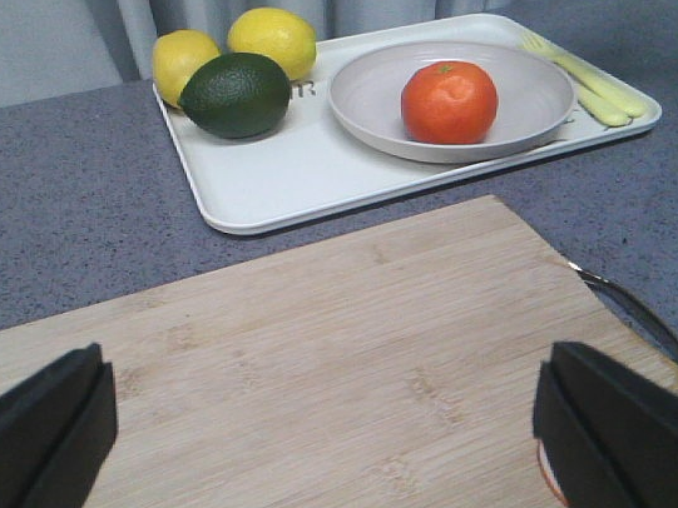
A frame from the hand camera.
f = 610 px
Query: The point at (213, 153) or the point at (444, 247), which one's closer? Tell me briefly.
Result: The point at (444, 247) is closer to the camera.
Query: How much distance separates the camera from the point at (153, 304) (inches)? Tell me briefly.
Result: That's 13.4in.
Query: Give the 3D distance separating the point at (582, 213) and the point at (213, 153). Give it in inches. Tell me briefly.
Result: I'd say 10.9in.
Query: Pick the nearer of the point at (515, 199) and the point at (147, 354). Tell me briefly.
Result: That would be the point at (147, 354).
